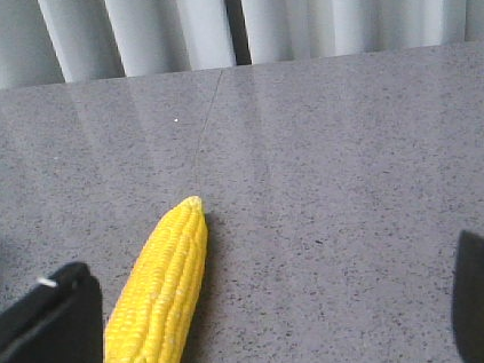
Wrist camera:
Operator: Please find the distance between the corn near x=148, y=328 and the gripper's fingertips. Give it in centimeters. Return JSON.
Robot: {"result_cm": 23.1}
